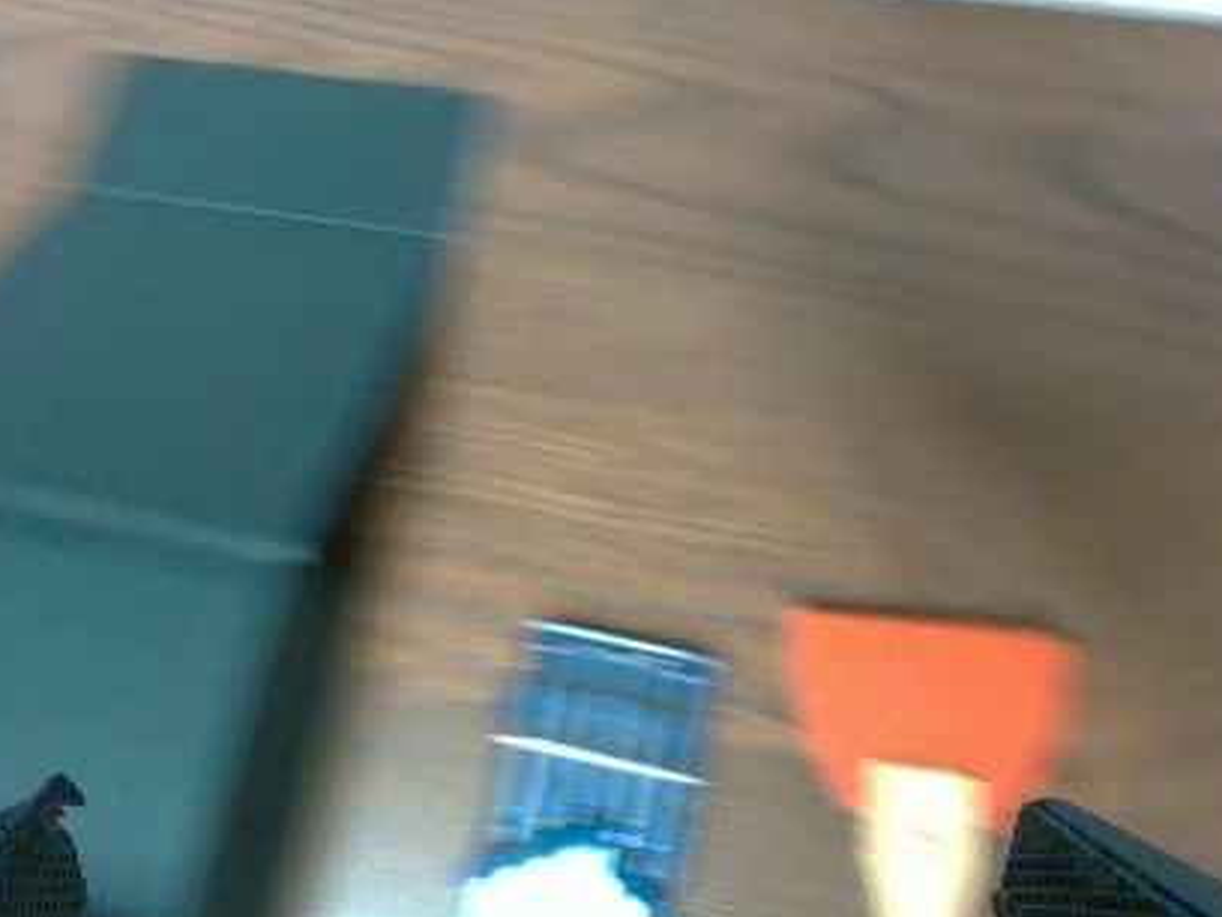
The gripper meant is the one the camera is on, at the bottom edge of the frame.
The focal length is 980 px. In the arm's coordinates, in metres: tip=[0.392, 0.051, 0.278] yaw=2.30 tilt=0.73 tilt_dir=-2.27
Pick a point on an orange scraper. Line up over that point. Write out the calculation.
Orange scraper: at (932, 693)
Where the gripper would land: (632, 837)
Offset right in the image ≈ 0.115 m
Offset up in the image ≈ 0.053 m
Image right, in the arm's axes = (cos(yaw), sin(yaw)) = (cos(2.30), sin(2.30)) = (-0.666, 0.746)
Image up, in the arm's axes = (-sin(yaw), cos(yaw)) = (-0.746, -0.666)
Move = offset right · image right + offset up · image up = 0.115 · (-0.666, 0.746) + 0.053 · (-0.746, -0.666) = (-0.116, 0.050) m
Target = tip + move = (0.392, 0.051) + (-0.116, 0.050) = (0.276, 0.101) m
Length of the move = √((-0.116)² + 0.050²) = 0.126 m
Already lined up (within 0.02 m)? 0.126 ≥ 0.02, so no
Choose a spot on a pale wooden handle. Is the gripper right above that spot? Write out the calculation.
Pale wooden handle: at (917, 843)
Where the gripper would land: (632, 837)
Offset right in the image ≈ 0.104 m
Offset up in the image ≈ -0.002 m
Image right, in the arm's axes = (cos(yaw), sin(yaw)) = (cos(2.30), sin(2.30)) = (-0.666, 0.746)
Image up, in the arm's axes = (-sin(yaw), cos(yaw)) = (-0.746, -0.666)
Move = offset right · image right + offset up · image up = 0.104 · (-0.666, 0.746) + (-0.002) · (-0.746, -0.666) = (-0.068, 0.079) m
Target = tip + move = (0.392, 0.051) + (-0.068, 0.079) = (0.324, 0.130) m
Length of the move = √((-0.068)² + 0.079²) = 0.104 m
Lined up (within 0.02 m)? 0.104 ≥ 0.02, so no
